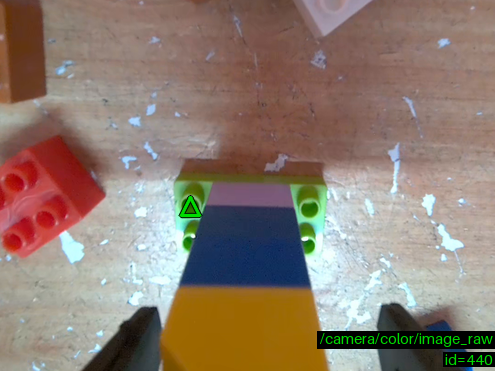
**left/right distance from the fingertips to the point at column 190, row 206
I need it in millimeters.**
left: 33 mm

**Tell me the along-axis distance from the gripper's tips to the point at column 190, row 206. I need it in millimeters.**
42 mm

